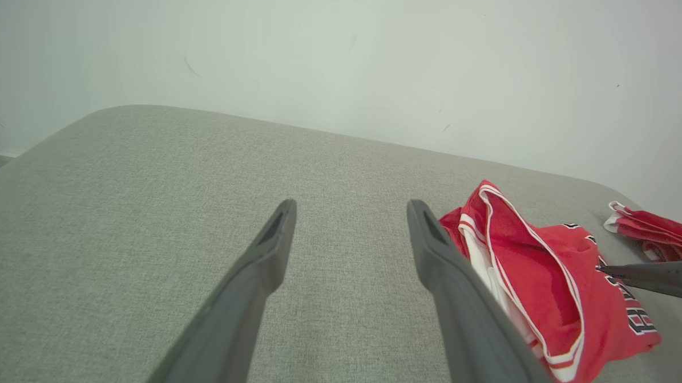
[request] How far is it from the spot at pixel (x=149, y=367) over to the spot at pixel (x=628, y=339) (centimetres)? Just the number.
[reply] 36.2
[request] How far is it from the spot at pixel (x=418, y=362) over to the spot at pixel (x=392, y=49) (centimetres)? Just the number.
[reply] 53.7
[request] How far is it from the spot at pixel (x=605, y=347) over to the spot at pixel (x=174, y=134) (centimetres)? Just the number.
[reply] 48.3
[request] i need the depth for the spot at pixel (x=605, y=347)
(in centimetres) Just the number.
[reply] 20.5
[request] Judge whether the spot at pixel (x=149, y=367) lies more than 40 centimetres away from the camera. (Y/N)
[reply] N
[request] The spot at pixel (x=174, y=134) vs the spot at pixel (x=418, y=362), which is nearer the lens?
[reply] spot at pixel (x=418, y=362)
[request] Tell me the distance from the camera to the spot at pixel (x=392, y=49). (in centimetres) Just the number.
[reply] 54.6
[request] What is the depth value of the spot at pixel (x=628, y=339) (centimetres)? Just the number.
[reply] 22.4
